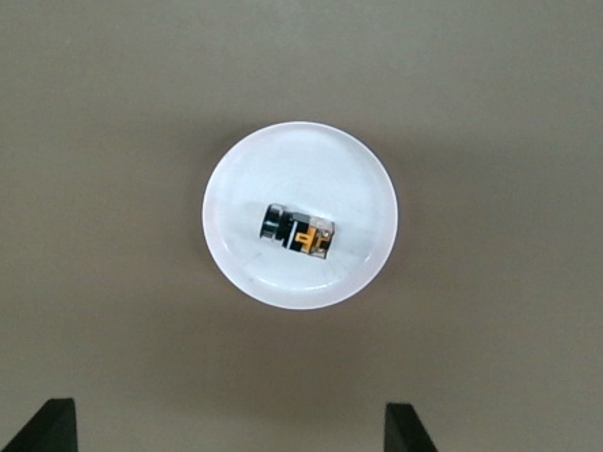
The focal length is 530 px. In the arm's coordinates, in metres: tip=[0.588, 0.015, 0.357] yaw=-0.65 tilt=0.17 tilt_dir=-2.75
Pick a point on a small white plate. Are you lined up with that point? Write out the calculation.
Small white plate: pixel (308, 168)
Spot straight below the gripper: (287, 189)
Error right in the picture ≈ 0.020 m
Error up in the picture ≈ 0.022 m
Picture right, in the arm's axes = (cos(yaw), sin(yaw)) = (cos(-0.65), sin(-0.65)) = (0.796, -0.605)
Picture up, in the arm's axes = (-sin(yaw), cos(yaw)) = (0.605, 0.796)
Move = error right * picture right + error up * picture up = 0.020 * (0.796, -0.605) + 0.022 * (0.605, 0.796) = (0.029, 0.005) m
Target = tip + move = (0.588, 0.015) + (0.029, 0.005) = (0.617, 0.020) m
Distance to move = sqrt(0.029^2 + 0.005^2) = 0.029 m
Lined up (within 0.02 m)? 0.029 >= 0.02, so no
